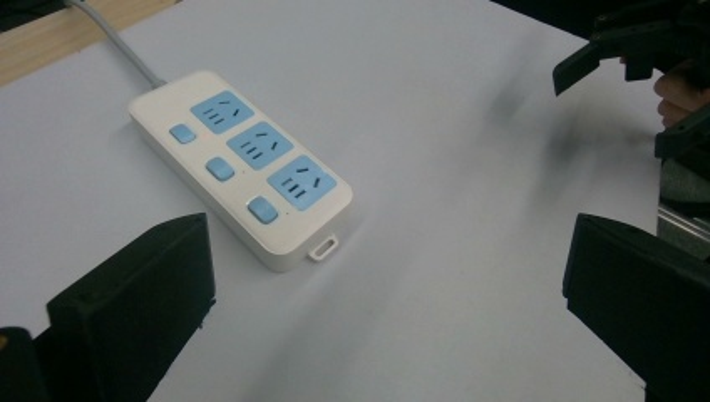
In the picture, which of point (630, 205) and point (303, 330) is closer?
point (303, 330)

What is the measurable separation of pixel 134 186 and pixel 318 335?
163mm

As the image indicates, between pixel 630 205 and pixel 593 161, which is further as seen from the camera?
pixel 593 161

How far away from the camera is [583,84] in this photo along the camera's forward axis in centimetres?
40.2

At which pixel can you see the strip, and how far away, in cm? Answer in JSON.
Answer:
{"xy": [243, 164], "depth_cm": 23.8}

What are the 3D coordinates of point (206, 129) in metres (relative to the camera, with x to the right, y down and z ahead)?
(-0.102, -0.049, 0.251)

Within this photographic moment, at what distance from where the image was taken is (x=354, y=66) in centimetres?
36.0

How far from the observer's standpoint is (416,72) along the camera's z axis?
368 millimetres

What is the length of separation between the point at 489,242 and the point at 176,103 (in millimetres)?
250

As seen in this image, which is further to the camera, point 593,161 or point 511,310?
point 593,161

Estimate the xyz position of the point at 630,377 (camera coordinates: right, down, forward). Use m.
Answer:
(0.175, 0.112, 0.227)

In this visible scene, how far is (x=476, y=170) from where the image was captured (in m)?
0.31

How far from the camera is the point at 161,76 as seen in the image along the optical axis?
1.029 feet

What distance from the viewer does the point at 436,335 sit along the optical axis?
8.79 inches

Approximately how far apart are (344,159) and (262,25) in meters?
0.19

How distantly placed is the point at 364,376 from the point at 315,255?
77 mm

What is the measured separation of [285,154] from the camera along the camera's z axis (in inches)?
9.76

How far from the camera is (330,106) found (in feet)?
1.06
